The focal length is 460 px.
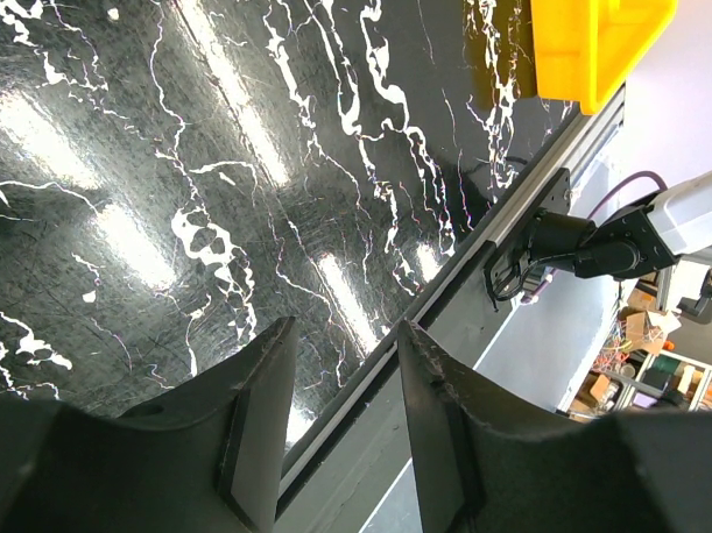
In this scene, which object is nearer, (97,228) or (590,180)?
(97,228)

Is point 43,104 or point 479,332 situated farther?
point 479,332

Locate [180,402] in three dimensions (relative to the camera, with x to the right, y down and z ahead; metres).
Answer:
(-0.030, 0.023, 0.077)

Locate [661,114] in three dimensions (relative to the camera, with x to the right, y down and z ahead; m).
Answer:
(0.454, -0.226, 0.674)

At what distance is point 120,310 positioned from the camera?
0.225 metres

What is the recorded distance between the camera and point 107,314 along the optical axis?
22.1 centimetres

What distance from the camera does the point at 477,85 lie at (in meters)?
0.397

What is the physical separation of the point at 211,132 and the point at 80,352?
127mm

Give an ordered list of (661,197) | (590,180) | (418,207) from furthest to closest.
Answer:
(590,180) → (661,197) → (418,207)

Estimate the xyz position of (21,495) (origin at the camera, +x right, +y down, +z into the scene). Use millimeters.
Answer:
(-23, 16, 31)

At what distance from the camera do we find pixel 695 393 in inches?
134.17

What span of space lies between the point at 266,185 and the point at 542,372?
0.625m

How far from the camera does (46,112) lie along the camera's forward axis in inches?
7.20

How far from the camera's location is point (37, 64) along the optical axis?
0.581ft

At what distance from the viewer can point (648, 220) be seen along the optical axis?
1.392 ft

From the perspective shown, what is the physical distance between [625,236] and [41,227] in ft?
1.555

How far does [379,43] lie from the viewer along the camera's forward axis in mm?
303

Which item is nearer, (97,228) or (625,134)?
(97,228)

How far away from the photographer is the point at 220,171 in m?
0.245

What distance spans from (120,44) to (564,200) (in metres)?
0.540

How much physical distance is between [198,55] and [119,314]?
134 mm

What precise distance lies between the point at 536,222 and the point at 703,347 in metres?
4.072

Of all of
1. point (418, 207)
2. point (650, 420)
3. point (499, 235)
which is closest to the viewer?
point (650, 420)
